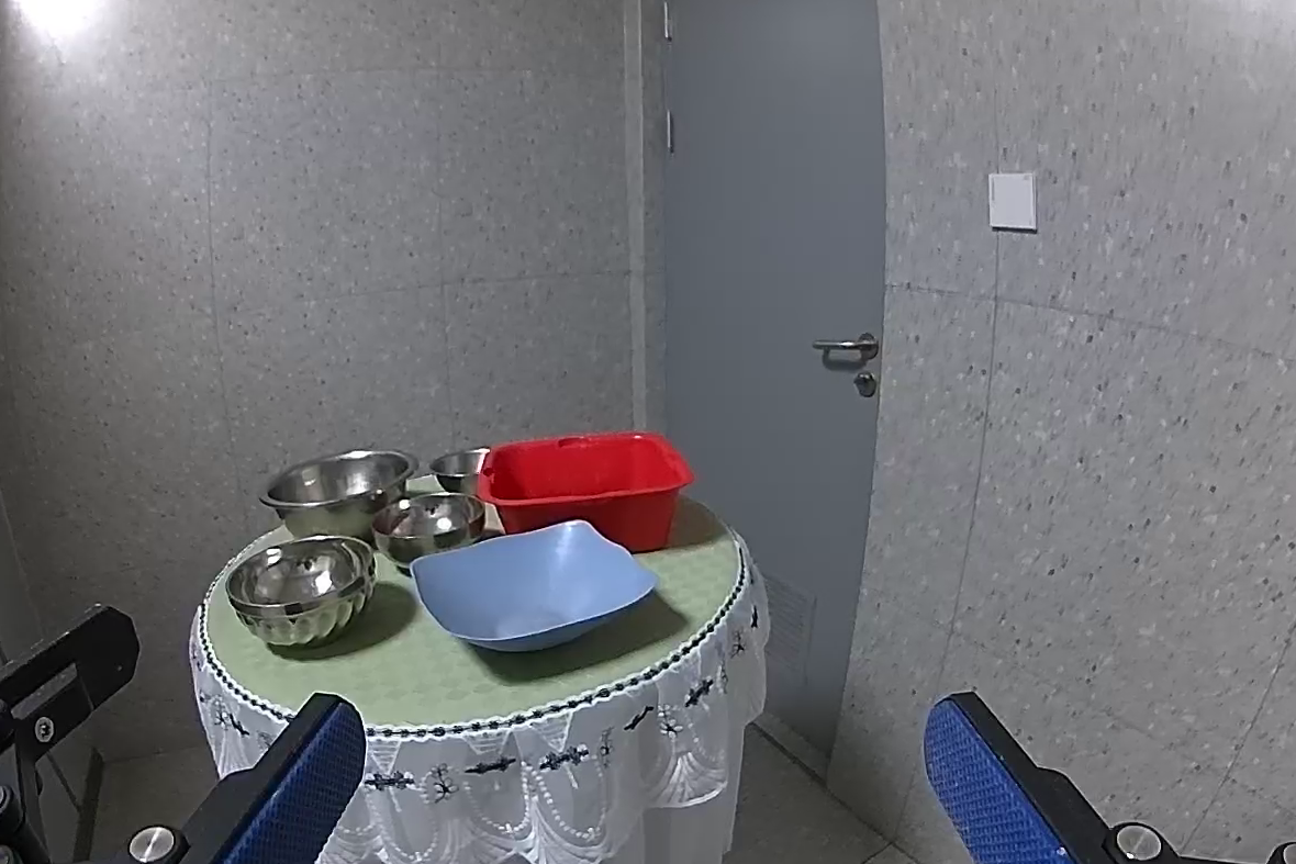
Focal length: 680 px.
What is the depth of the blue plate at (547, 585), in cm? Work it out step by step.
Physical span ≈ 18.1 cm
Opposite edges: (431, 615), (639, 563)
Span in the image = √((639 − 431)² + (615 − 563)²) = 214 px
Depth = focal length × physical span / span in the image = 680 × 18.1 / 214 = 57.5 cm
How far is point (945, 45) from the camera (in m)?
0.864
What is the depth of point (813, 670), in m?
1.628
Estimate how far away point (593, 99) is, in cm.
166.2
